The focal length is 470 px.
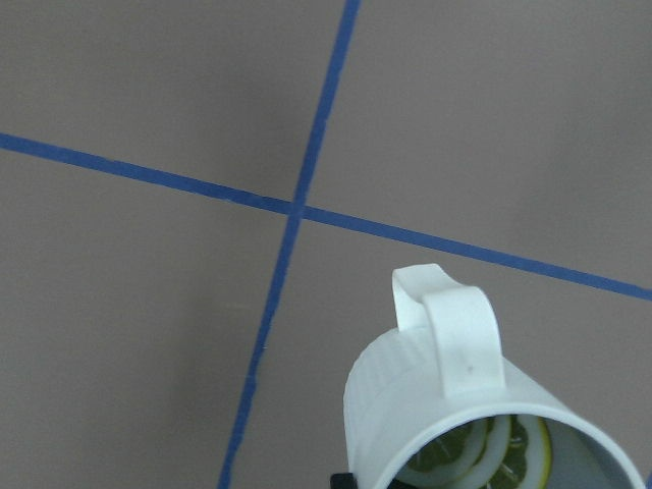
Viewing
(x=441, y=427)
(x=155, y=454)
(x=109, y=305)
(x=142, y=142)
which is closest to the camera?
(x=441, y=427)

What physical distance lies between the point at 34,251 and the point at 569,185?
398 millimetres

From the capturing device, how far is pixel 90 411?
1.173 feet

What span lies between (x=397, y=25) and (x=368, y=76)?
1.55 inches

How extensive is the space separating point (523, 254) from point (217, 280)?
0.24m

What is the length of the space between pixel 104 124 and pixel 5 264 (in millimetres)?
119

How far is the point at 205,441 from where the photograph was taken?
1.234 ft

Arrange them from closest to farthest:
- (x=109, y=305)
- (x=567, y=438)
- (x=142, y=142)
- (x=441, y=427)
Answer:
(x=441, y=427)
(x=567, y=438)
(x=142, y=142)
(x=109, y=305)

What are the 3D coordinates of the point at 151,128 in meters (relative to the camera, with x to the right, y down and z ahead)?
(-0.119, -0.080, 0.320)

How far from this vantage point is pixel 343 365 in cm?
37.8

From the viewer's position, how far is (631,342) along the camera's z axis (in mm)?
410

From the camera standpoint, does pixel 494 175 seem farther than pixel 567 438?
Yes

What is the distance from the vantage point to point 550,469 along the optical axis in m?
0.18

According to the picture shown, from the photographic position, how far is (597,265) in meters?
0.39

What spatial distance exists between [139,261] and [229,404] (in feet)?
0.43

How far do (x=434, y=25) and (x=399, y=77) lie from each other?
0.138 ft

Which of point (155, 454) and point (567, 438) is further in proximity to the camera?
point (155, 454)

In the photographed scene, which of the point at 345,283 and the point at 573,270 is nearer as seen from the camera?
the point at 345,283

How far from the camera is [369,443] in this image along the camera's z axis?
0.510ft

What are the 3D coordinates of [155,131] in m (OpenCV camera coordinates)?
(-0.116, -0.078, 0.321)

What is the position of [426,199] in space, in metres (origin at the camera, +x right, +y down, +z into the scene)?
(0.075, -0.036, 0.357)

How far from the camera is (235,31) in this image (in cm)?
31.4

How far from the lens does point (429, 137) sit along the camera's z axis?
1.138 feet
